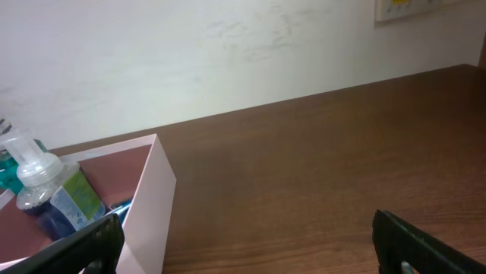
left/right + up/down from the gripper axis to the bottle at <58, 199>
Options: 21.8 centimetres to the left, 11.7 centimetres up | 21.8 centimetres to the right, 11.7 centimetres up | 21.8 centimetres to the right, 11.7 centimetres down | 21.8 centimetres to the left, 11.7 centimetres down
21.8 centimetres to the left, 11.7 centimetres down
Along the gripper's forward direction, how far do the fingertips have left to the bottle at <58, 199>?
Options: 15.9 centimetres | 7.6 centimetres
15.9 centimetres
